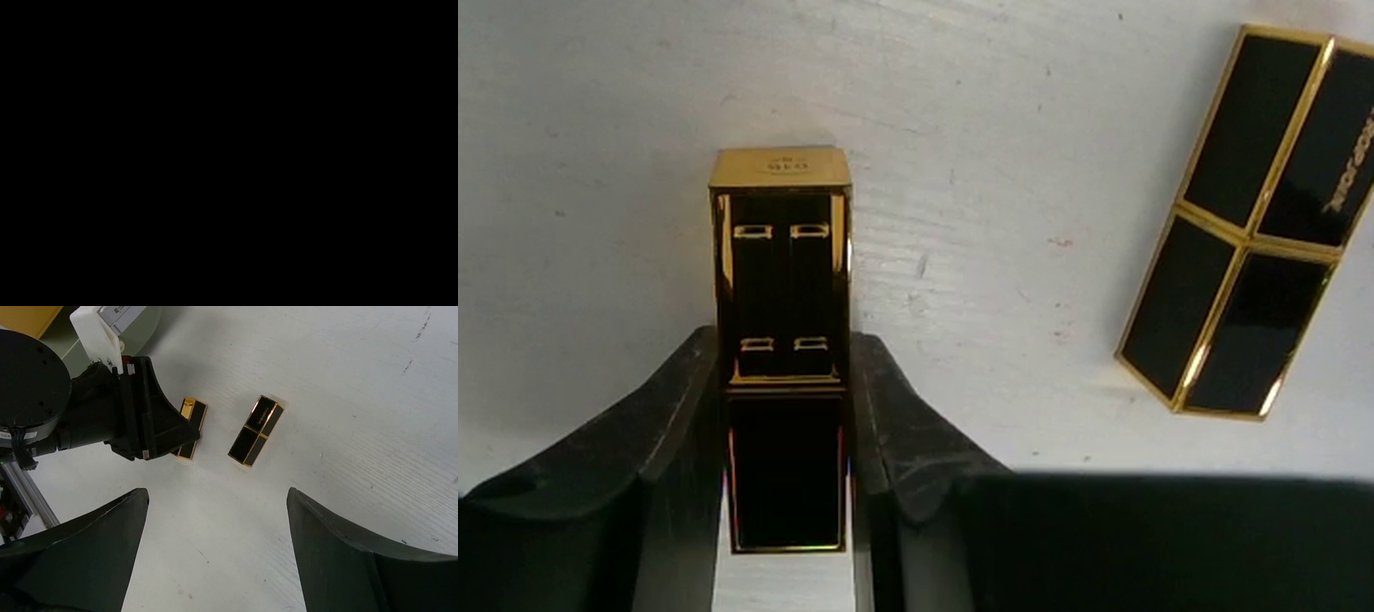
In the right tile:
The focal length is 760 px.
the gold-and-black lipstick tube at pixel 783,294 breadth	1 in
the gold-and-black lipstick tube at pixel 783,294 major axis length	3 in
